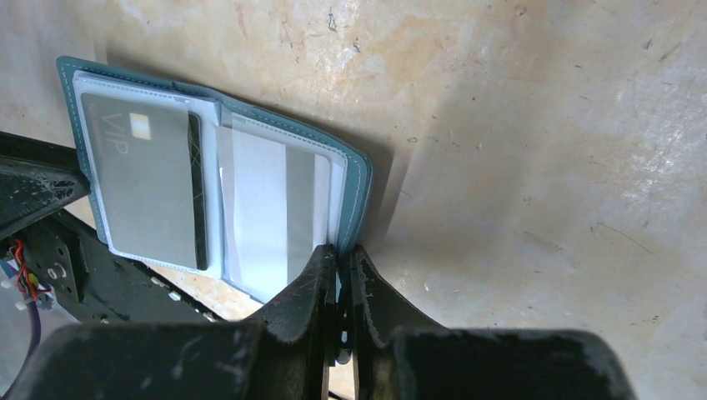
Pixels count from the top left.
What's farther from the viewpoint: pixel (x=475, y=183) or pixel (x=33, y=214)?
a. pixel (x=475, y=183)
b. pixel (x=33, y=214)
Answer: b
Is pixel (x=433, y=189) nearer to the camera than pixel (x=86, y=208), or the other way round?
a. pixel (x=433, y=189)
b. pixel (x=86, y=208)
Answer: a
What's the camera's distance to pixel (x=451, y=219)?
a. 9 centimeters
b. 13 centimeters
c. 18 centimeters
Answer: b
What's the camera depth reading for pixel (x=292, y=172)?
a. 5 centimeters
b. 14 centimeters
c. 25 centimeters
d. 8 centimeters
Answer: b
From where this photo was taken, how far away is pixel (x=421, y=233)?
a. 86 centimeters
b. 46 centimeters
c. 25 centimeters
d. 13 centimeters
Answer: d
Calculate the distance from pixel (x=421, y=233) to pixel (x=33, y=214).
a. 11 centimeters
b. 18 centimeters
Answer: b
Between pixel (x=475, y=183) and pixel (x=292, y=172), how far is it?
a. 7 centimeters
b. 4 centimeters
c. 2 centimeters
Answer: a
